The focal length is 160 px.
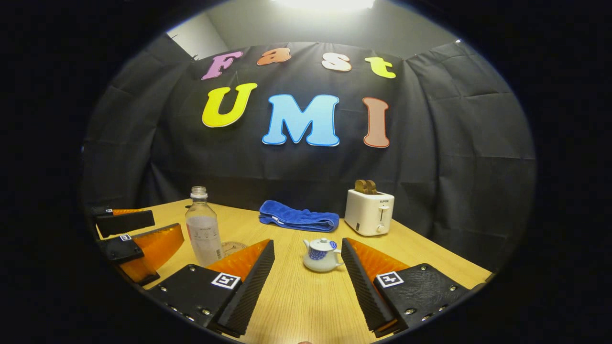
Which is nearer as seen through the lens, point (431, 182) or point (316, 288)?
point (316, 288)

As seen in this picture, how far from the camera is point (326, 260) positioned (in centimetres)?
26.7

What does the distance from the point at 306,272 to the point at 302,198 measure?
448mm

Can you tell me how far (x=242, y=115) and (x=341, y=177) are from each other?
1.944ft

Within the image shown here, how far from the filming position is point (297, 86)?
26.83 inches

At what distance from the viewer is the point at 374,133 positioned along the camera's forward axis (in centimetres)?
69.5

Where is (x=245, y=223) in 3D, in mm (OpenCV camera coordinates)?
(-229, 208, 523)

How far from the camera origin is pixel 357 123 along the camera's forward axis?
68.5 cm

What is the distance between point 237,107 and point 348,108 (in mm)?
557

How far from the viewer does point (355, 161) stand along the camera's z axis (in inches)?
27.36

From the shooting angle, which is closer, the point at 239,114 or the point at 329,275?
the point at 329,275

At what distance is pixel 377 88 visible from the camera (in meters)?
0.696

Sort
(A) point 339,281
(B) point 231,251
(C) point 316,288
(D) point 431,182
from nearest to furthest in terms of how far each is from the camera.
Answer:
(C) point 316,288 → (A) point 339,281 → (B) point 231,251 → (D) point 431,182

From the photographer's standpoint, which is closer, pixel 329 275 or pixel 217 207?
pixel 329 275

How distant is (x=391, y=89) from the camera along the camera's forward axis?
0.697 meters

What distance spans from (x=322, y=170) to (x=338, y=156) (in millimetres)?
105

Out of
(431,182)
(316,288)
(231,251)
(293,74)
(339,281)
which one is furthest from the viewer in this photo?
(293,74)

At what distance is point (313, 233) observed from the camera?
19.88 inches

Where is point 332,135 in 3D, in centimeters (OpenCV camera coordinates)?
(11.8, -20.5, 67.0)

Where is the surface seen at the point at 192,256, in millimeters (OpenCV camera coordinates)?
(-264, 214, 230)

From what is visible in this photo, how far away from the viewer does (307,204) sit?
703 mm

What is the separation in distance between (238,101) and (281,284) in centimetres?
84.7

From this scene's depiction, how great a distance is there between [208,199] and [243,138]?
1.346 feet
